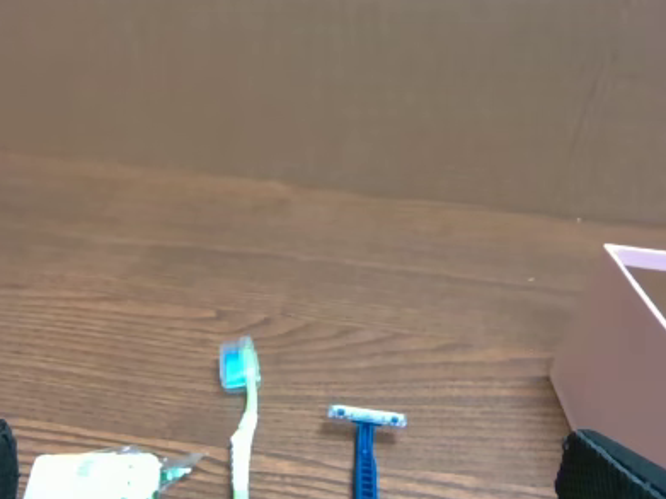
In this image, the depth of the brown cardboard wall at (292,63) is roughly 55.3 centimetres.
In the real scene, the brown cardboard wall at (292,63) and the spot at (177,370) are separated by 34.0 centimetres, point to point.
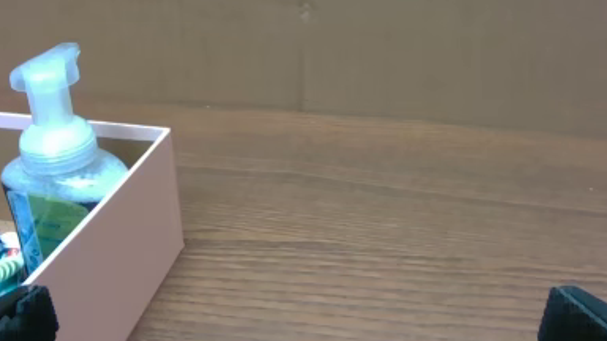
In this image, the depth of the pump bottle at (49,163) is roughly 29.2 centimetres.
In the real scene, the spot at (18,333) and the pump bottle at (49,163) are separated by 23.1 centimetres, point to point.
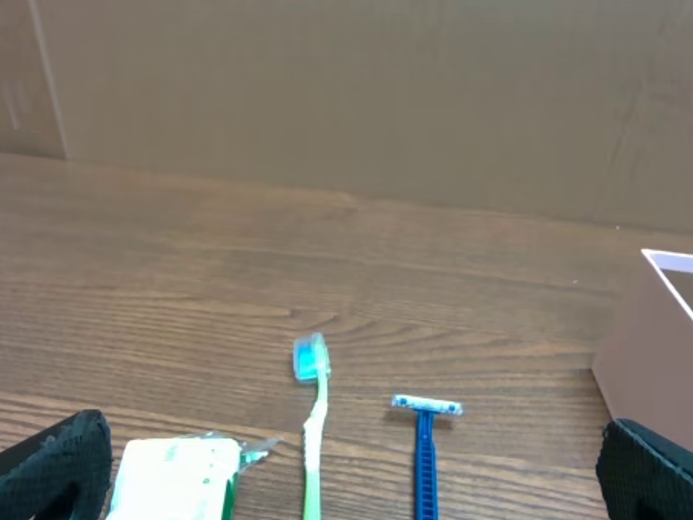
In this image, the depth of the white-and-green wrapped soap at (175,482) is roughly 23.8 centimetres.
In the real scene, the spot at (535,140) and the white-and-green wrapped soap at (175,482) are separated by 49.7 centimetres, point to point.
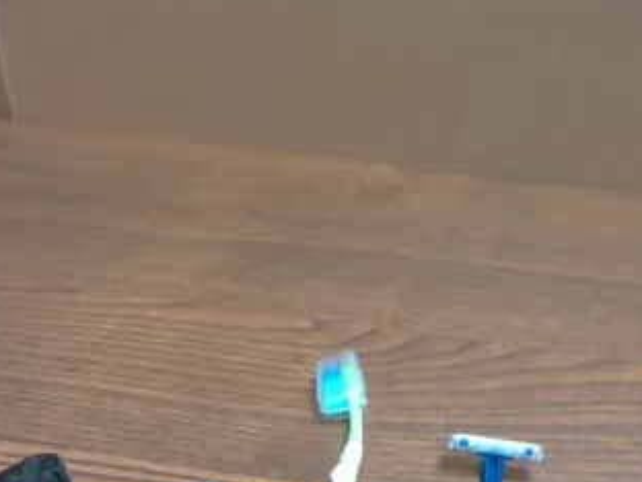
In this image, the depth of the green toothbrush at (344,478) is roughly 30.0 centimetres.
In the real scene, the spot at (632,390) and the spot at (237,110) are separated by 42.0 centimetres, point to point.
